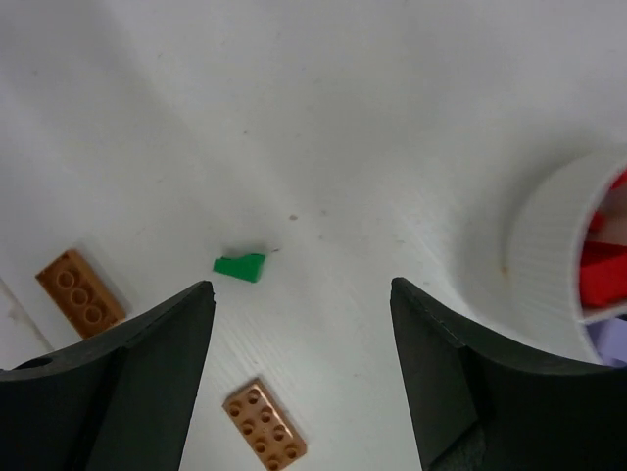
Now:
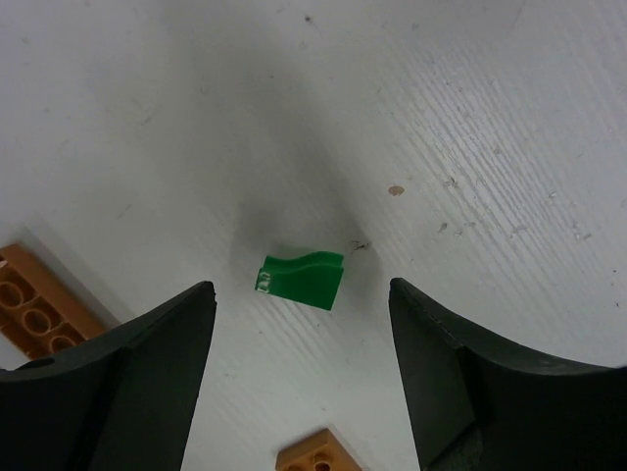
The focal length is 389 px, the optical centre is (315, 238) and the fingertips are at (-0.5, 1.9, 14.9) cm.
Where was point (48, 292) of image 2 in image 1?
[90, 277]
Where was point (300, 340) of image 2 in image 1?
[239, 310]
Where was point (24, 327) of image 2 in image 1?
[71, 300]
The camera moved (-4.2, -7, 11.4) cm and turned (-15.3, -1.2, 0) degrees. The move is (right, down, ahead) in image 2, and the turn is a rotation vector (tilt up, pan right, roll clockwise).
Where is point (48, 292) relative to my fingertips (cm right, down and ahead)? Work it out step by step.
In image 1: (90, 277)
Lens distortion: small
With the camera's turn undone = (90, 277) rotated by (15.3, 1.2, 0) degrees = (99, 173)
Parallax in y = 173 - 292 = -119 px
Pixels from centre = 173 - 238 = -65 px
Depth = (focal length * move down - pixels from centre * move ahead) / parallax = (389 * (-7) - (-65) * 11.4) / (-119) = (-2723 - (-741)) / (-119) = -1982 / (-119) = 16.7 cm
Right of the camera: about -11.7 cm
Down from the camera: about 2.4 cm
From the fingertips = (right, down, depth) - fingertips = (-11.7, 2.4, 16.7) - (-0.5, 1.9, 14.9) = (-11.2, 0.5, 1.8) cm
Is that point where the fingertips would close? no
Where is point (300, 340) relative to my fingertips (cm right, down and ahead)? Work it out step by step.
In image 1: (239, 310)
Lens distortion: small
With the camera's turn undone = (239, 310) rotated by (15.3, 1.2, 0) degrees = (248, 205)
Parallax in y = 205 - 340 = -135 px
Pixels from centre = 205 - 238 = -33 px
Depth = (focal length * move down - pixels from centre * move ahead) / parallax = (389 * (-7) - (-33) * 11.4) / (-135) = (-2723 - (-376.2)) / (-135) = -2346.8 / (-135) = 17.4 cm
Right of the camera = (x - centre x) * depth / focal length = (300 - 315) * 17.4 / 389 = -0.7 cm
Down from the camera = (y - centre y) * depth / focal length = (340 - 238) * 17.4 / 389 = 4.6 cm
From the fingertips = (right, down, depth) - fingertips = (-0.7, 4.6, 17.4) - (-0.5, 1.9, 14.9) = (-0.2, 2.7, 2.5) cm
Is that point where the fingertips would close? no
